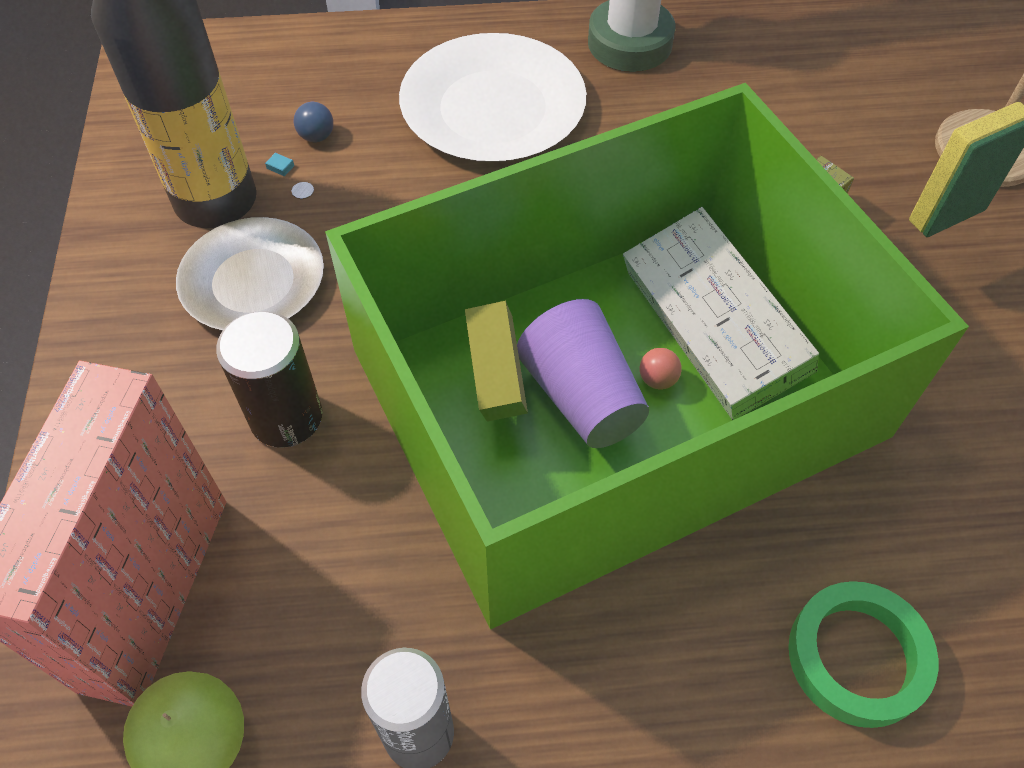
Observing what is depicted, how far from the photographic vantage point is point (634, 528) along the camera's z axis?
0.731 meters

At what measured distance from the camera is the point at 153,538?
2.297 feet

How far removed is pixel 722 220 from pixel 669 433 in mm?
249

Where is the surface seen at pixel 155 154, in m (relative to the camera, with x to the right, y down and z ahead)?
(-0.340, -0.219, 0.915)

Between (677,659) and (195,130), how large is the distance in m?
0.633

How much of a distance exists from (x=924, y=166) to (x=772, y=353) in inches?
14.23

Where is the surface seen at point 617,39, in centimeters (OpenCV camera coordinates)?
(12.1, -39.5, 109.8)

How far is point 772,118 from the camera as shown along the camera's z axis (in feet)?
2.742

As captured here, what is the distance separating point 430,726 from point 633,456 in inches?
12.65

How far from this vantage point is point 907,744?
719 mm

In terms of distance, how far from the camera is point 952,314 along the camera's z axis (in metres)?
0.723

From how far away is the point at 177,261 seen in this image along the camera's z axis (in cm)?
96.8

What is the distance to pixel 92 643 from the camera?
2.098ft

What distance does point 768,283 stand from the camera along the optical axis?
936 millimetres

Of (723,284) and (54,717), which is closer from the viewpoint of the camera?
(54,717)

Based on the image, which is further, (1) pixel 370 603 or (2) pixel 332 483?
(2) pixel 332 483

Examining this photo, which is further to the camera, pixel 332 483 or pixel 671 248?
pixel 671 248

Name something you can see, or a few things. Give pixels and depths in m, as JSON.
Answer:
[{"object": "ball", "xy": [660, 368], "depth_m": 0.855}, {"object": "box", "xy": [104, 535], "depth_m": 0.629}]
